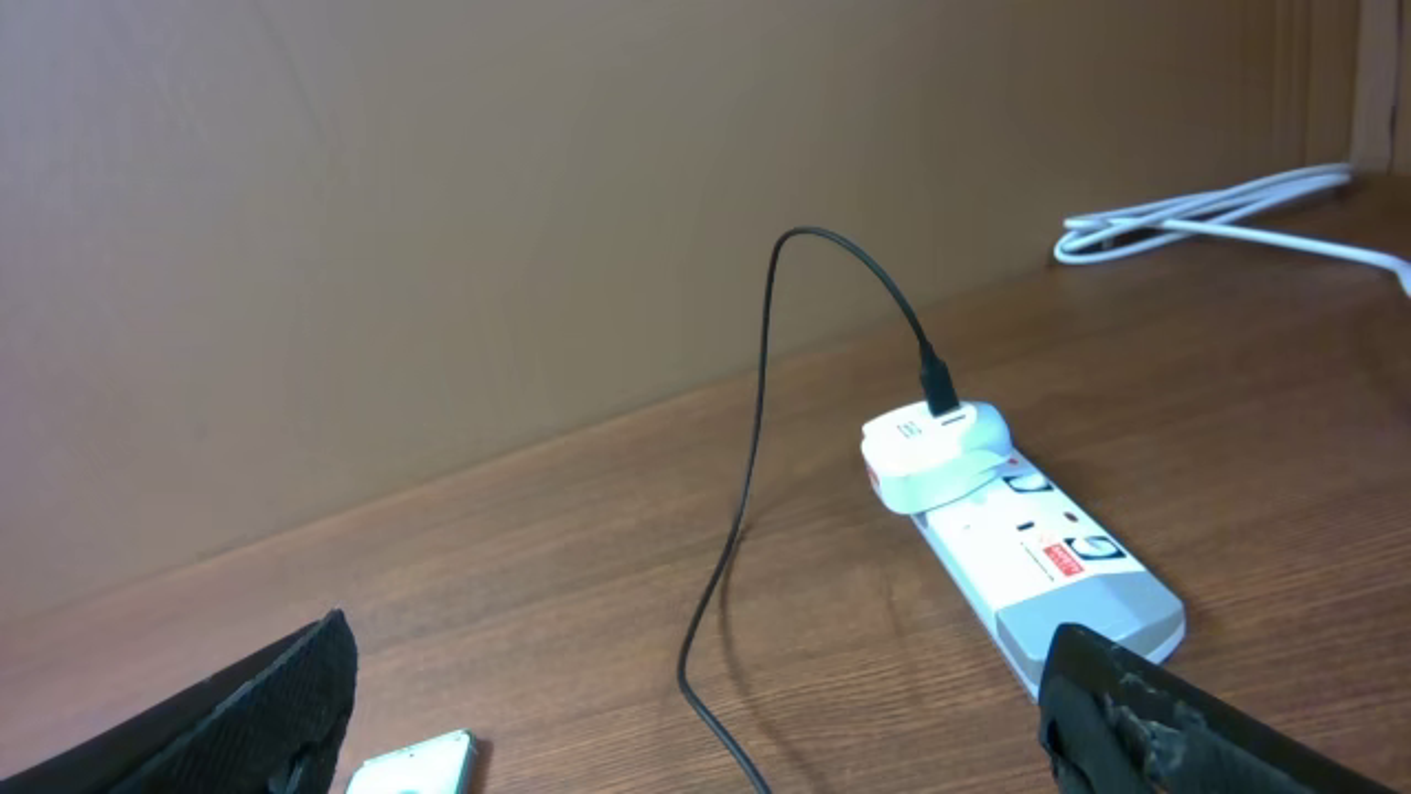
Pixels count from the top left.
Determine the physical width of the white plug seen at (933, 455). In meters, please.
0.069

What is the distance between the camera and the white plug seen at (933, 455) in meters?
0.338

